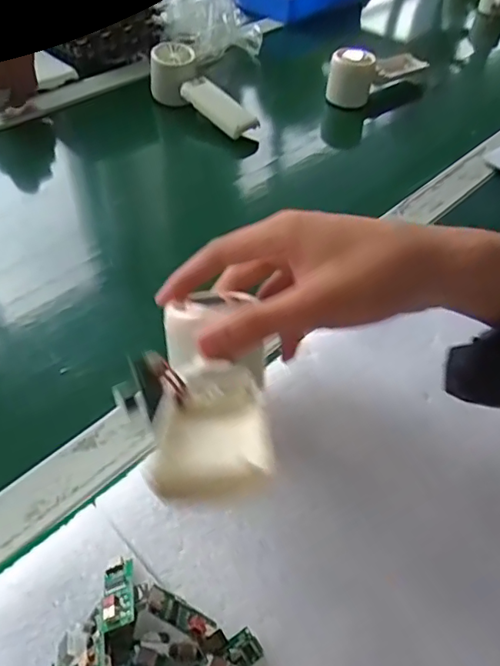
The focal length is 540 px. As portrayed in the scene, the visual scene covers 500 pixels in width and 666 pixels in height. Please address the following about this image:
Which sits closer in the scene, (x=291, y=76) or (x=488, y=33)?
(x=488, y=33)

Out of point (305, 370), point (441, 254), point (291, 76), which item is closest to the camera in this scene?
point (441, 254)

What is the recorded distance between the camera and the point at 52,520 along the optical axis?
318 millimetres

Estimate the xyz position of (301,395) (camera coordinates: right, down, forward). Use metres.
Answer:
(0.034, 0.041, 0.351)

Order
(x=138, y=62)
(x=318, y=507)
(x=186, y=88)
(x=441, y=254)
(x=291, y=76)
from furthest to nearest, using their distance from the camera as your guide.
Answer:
1. (x=291, y=76)
2. (x=138, y=62)
3. (x=186, y=88)
4. (x=318, y=507)
5. (x=441, y=254)

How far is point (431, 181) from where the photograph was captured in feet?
1.94

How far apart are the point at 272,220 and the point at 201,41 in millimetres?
600

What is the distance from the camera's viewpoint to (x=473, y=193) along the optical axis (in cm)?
55.4

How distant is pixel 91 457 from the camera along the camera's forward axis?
345 millimetres

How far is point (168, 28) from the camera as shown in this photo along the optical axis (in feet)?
2.60

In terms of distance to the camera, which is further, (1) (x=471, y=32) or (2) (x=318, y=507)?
(1) (x=471, y=32)

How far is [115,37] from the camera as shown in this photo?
29.67 inches

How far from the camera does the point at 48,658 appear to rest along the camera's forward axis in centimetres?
24.4

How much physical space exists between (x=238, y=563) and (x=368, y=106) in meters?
0.64

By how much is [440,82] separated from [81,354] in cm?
100.6

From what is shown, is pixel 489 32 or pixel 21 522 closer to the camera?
pixel 21 522

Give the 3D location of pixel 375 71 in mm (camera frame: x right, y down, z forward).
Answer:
(161, -337, 689)

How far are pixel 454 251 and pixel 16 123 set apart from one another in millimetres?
571

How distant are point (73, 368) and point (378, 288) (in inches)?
9.57

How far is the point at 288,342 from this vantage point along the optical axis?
12.56 inches

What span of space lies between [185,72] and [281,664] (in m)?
0.63

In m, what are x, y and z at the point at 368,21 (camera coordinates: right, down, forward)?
(0.511, -1.342, 2.304)

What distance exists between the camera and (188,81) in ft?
2.11
